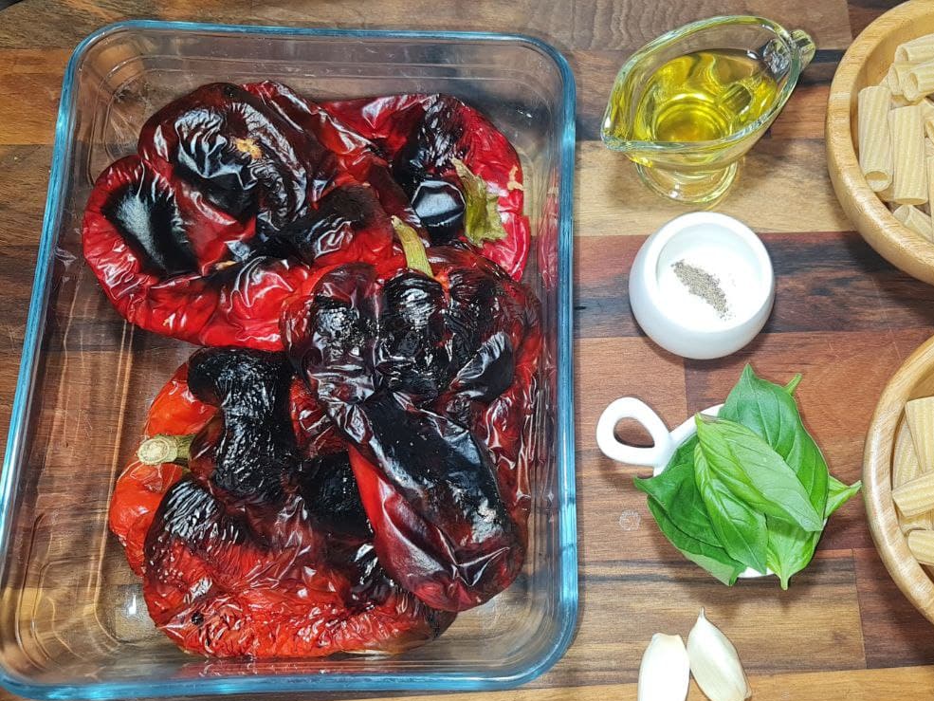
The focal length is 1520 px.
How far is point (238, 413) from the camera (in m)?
0.545
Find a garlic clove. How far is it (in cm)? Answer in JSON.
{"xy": [716, 665], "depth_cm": 58.6}
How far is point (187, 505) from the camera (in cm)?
55.3
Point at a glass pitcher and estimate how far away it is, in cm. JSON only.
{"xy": [728, 91], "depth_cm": 62.8}
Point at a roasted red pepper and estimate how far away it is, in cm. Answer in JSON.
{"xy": [429, 413], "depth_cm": 54.5}
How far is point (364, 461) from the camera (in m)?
0.537
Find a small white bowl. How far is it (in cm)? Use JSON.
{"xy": [659, 440], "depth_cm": 58.0}
